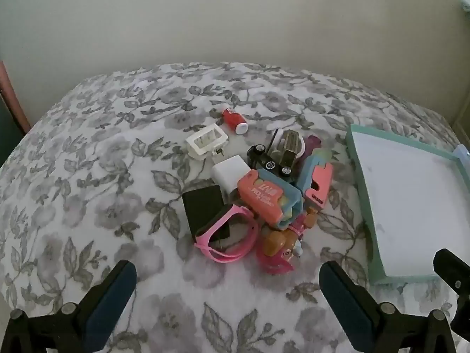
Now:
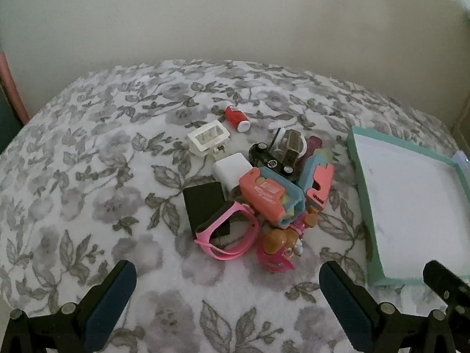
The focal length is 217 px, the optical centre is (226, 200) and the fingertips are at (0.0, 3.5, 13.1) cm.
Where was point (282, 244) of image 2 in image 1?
[281, 246]
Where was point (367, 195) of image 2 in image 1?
[366, 194]
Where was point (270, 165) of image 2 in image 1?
[268, 167]
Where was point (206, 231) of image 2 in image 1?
[206, 235]
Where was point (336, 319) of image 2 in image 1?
[336, 319]
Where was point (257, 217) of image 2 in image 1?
[256, 220]
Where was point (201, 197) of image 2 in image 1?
[200, 201]
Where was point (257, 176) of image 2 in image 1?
[255, 178]
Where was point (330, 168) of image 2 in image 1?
[329, 168]
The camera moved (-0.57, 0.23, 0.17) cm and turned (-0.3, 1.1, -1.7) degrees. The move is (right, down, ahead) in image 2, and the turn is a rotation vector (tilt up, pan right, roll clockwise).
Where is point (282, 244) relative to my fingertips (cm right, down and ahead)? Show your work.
In image 1: (281, 246)
Lens distortion: small
Corrected for the turn = (281, 246) rotated by (0.3, -1.1, 1.7) degrees = (275, 246)
Parallax in x = 275 − 282 = -7 px, too small to triangulate
Depth ≈ 17.7 cm
Right of the camera ≈ 4.8 cm
Down from the camera ≈ 3.8 cm
From the fingertips = (right, down, depth) − fingertips = (4.8, 3.8, 17.7) − (0.0, 3.5, 13.1) = (4.8, 0.3, 4.6) cm
Is that point where the fingertips would close? no
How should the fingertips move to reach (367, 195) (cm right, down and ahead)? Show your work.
In image 1: (366, 194)
Lens distortion: too large to triangulate
Depth ≈ 21.8 cm
Right of the camera ≈ 16.7 cm
Down from the camera ≈ -0.6 cm
From the fingertips = (right, down, depth) − fingertips = (16.7, -0.6, 21.8) − (0.0, 3.5, 13.1) = (16.7, -4.1, 8.7) cm
Is that point where the fingertips would close? no
